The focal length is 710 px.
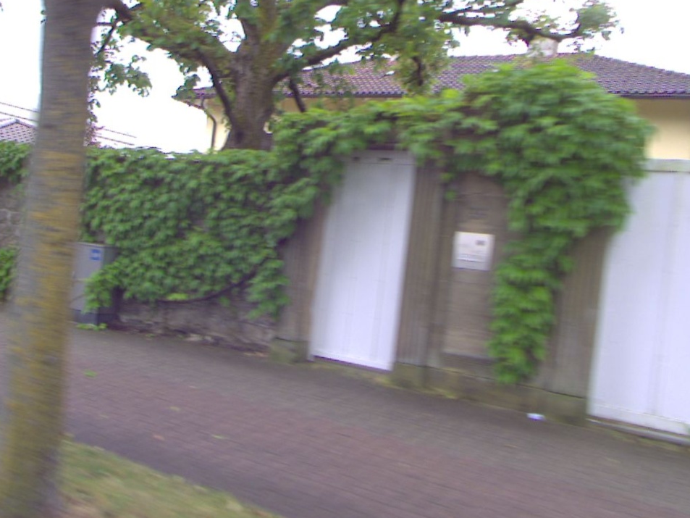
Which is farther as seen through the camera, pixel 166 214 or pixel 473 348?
pixel 166 214

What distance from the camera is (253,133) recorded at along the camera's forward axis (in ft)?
35.2

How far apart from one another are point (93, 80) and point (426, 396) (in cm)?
449

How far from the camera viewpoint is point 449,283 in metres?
6.76

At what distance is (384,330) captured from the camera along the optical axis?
24.1ft

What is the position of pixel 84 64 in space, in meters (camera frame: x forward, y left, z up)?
(2.96, 1.10, 0.79)

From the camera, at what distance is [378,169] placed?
7455mm

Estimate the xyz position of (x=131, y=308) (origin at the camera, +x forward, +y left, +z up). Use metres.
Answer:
(8.93, 2.72, -0.61)

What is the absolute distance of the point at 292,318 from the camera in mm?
7467

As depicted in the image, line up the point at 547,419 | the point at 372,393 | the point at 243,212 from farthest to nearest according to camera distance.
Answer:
the point at 243,212 > the point at 372,393 > the point at 547,419

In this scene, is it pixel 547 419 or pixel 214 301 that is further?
pixel 214 301

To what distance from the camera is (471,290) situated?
669cm

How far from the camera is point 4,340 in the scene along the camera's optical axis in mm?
7127

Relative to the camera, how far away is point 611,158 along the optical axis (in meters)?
5.89

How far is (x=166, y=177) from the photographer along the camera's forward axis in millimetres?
8563

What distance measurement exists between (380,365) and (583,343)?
2.06 m

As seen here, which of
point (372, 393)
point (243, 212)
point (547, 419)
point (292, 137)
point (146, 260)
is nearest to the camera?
point (547, 419)

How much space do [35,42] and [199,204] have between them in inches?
215

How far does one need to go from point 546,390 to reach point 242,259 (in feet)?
11.6

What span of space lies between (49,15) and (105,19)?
0.23 meters

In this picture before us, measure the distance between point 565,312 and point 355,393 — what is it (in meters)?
1.94

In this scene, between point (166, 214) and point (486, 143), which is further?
point (166, 214)

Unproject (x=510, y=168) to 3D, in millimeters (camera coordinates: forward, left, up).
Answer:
(6333, -1436, 755)
